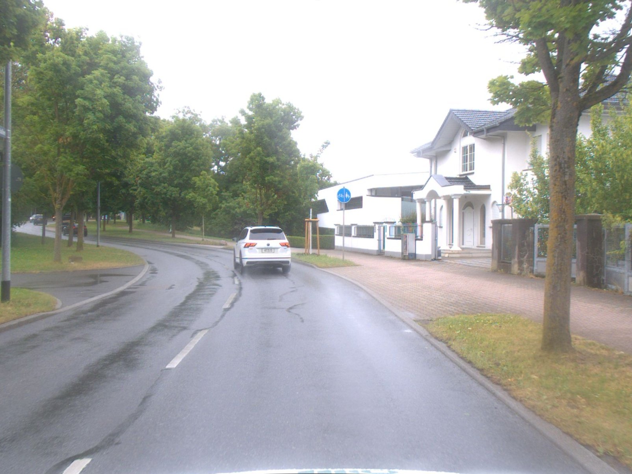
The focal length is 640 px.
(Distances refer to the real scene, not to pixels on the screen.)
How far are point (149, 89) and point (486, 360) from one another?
21.0 meters

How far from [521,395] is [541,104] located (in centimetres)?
426

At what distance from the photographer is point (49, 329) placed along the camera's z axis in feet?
33.5

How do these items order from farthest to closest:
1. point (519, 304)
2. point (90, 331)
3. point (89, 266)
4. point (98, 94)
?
point (89, 266), point (98, 94), point (519, 304), point (90, 331)

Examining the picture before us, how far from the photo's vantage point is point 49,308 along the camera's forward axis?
12350mm

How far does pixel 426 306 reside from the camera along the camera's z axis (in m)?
12.5

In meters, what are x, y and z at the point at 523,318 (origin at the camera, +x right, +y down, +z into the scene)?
(3.30, 1.24, 10.16)

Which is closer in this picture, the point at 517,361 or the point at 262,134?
the point at 517,361

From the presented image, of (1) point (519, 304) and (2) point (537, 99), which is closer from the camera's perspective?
(2) point (537, 99)

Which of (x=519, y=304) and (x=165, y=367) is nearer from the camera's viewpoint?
(x=165, y=367)

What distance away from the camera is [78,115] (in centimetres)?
2630

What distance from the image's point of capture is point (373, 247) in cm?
3679

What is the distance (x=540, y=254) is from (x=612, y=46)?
12875 mm

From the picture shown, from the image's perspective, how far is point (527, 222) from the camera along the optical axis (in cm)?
1856

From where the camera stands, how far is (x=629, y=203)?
58.4 feet

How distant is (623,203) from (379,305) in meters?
9.05

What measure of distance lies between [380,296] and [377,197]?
4221 centimetres

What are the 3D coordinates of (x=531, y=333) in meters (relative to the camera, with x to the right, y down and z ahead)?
(2.90, 1.24, 8.61)

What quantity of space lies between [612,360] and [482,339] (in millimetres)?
1911

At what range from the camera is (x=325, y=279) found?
19456 mm

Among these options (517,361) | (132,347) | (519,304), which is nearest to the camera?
(517,361)

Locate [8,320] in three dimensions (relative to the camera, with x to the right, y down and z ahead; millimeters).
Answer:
(-5076, 1315, 10549)

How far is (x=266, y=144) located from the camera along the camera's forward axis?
40.3 meters
